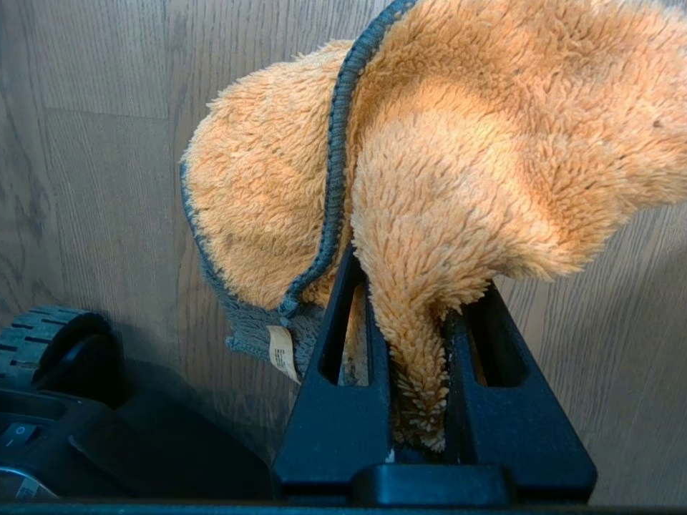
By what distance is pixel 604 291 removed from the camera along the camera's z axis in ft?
1.480

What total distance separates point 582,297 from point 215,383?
1.355 ft

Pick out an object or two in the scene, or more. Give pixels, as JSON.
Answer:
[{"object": "orange fluffy cloth", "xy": [454, 172]}]

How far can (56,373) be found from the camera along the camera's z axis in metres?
0.436

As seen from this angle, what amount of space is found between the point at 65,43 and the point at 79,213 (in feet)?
0.542

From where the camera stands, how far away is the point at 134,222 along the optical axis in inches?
19.49

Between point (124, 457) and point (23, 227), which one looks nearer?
point (124, 457)

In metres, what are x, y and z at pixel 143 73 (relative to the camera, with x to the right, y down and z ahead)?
(-0.190, -0.175, 0.448)

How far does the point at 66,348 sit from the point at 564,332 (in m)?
0.499

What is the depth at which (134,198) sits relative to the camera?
0.487m

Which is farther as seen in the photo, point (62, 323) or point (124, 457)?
point (62, 323)

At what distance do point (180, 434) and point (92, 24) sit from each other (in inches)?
16.32

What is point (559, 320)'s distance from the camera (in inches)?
18.29

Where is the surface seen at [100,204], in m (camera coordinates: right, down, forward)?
(-0.253, -0.055, 0.494)

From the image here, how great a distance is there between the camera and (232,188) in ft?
0.400

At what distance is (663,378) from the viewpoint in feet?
1.571

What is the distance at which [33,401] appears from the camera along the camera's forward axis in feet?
1.175
